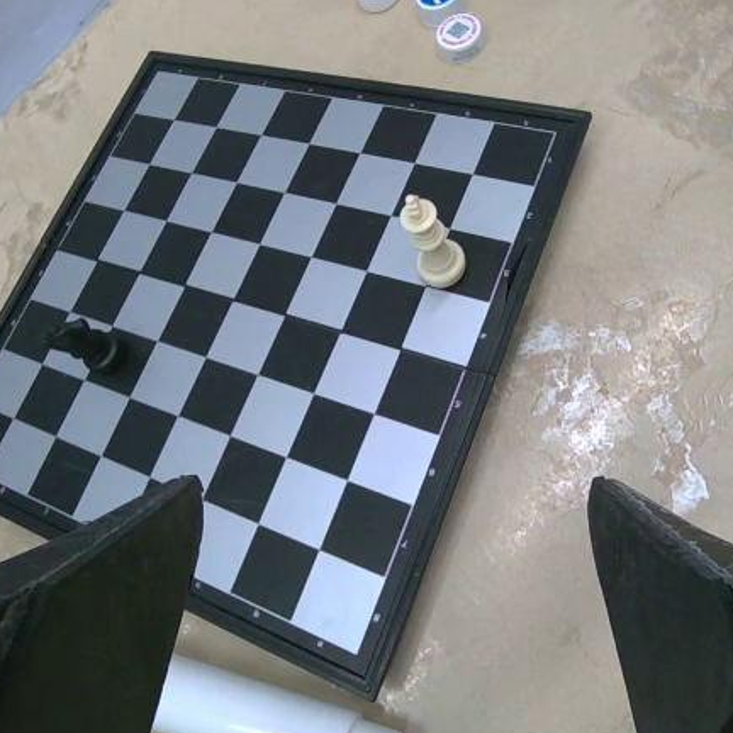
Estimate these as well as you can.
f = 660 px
Turn the image upside down: which of the white tube or the white cap at (462, 36) would now appear higher?
(A) the white cap (B) the white tube
B

If this photo were flipped vertically, top to bottom, would the white cap at (462, 36) be on the right or left side of the white tube?
(A) right (B) left
A

Measuring horizontal pixel position from the image's left edge, is the white cap at (462, 36) farther from that edge than the white tube?
(A) yes (B) no
A

Cropping slivers off the image's upper edge, which object is lost sooner, the white tube or the white cap at (462, 36)?
(A) the white tube (B) the white cap
B

